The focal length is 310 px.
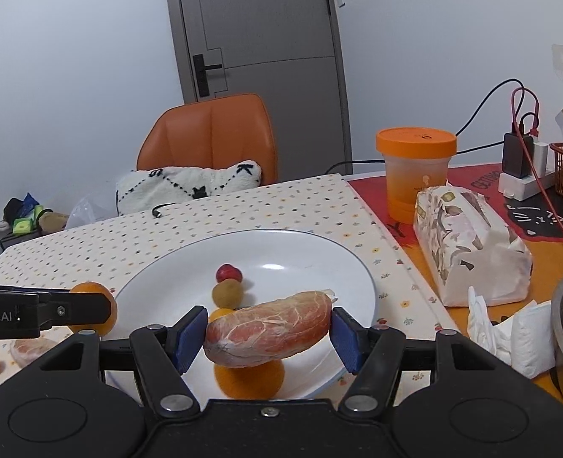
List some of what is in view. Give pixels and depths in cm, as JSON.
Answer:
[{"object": "larger orange", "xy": [250, 380], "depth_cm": 15.8}, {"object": "orange-lidded cup", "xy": [415, 171], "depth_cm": 33.2}, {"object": "peeled pomelo segment", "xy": [267, 334], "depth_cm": 12.3}, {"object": "brown fruit", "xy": [226, 294], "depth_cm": 24.8}, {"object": "tissue pack", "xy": [472, 245], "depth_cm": 21.1}, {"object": "plate", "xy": [303, 249], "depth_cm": 28.4}]

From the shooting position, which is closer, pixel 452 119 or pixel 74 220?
pixel 452 119

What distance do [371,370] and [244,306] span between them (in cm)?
20.2

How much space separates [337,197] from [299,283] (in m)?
0.22

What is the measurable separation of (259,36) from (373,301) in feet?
5.39

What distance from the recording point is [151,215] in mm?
502

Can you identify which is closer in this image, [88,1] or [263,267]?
[263,267]

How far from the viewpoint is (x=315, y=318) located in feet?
0.43

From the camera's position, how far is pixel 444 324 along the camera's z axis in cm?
20.7

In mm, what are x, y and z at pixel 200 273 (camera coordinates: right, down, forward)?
(-77, 43, 291)

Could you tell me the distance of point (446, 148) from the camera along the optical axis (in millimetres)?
310

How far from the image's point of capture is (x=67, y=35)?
121.5 cm

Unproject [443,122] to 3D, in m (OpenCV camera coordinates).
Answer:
(0.525, -0.346, 0.881)

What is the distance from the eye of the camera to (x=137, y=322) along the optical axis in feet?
0.76

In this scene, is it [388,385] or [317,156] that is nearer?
[388,385]

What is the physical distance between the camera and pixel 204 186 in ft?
2.81

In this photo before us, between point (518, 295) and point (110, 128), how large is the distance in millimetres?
1842

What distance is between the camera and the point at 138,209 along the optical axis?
33.37 inches
